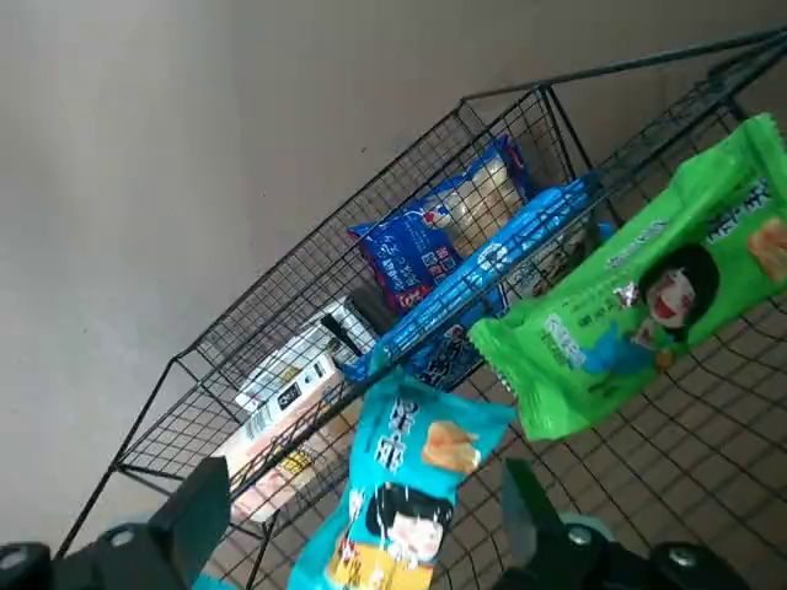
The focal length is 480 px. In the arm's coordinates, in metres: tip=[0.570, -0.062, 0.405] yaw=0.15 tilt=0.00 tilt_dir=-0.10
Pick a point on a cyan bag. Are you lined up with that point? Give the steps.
Cyan bag: at (394, 492)
Spot straight below the gripper: (370, 455)
Gap right in the picture ≈ 0.008 m
Gap up in the picture ≈ -0.013 m
Picture right, in the arm's axes = (cos(yaw), sin(yaw)) = (cos(0.15), sin(0.15)) = (0.989, 0.149)
Picture up, in the arm's axes = (-sin(yaw), cos(yaw)) = (-0.149, 0.989)
Move = gap right · picture right + gap up · picture up = 0.008 · (0.989, 0.149) + (-0.013) · (-0.149, 0.989) = (0.010, -0.012) m
New position = tip + move = (0.570, -0.062) + (0.010, -0.012) = (0.580, -0.074) m
Length of the move = √(0.010² + (-0.012)²) = 0.016 m
Lined up (within 0.02 m)? 0.016 < 0.02, so yes
